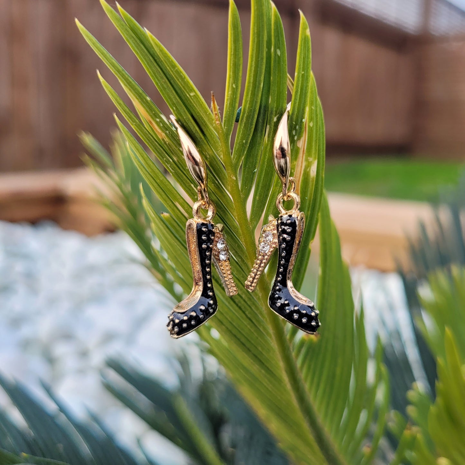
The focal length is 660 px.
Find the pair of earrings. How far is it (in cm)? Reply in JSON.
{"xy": [219, 250], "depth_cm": 12.3}
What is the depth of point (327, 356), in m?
0.149
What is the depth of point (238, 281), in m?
0.130
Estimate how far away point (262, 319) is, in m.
0.134
